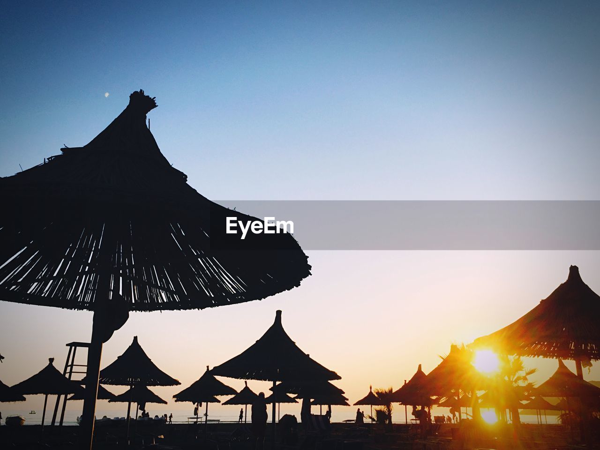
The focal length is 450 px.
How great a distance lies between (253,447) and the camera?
42.1 feet

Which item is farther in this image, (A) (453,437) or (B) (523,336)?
(A) (453,437)

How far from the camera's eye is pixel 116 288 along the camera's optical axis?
5.36 metres

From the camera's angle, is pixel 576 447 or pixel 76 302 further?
pixel 576 447

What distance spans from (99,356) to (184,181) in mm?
1759

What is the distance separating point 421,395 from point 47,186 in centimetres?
2081

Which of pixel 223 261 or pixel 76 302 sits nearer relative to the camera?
pixel 223 261

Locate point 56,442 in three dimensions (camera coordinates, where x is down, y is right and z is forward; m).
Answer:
(6.90, -7.74, 14.29)

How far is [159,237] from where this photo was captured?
441 cm

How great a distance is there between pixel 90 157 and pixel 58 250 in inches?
48.3

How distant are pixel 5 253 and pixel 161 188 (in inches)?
70.3

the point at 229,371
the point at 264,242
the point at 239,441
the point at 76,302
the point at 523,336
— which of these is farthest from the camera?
the point at 239,441

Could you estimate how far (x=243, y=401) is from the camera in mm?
25109

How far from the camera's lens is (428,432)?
24844 mm

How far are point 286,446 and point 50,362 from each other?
8.63 m

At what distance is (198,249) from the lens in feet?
14.4

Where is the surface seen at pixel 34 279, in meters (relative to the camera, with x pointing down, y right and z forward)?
(0.57, -2.81, 4.77)

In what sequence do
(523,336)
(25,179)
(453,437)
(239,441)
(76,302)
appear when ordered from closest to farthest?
(25,179)
(76,302)
(523,336)
(239,441)
(453,437)

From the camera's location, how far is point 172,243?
4.46 meters

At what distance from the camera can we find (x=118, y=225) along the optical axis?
4.31 metres

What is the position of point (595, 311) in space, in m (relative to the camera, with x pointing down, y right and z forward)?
(1.68, 5.77, 8.80)

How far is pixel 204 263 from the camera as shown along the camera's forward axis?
4.66m

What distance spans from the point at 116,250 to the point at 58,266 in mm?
666
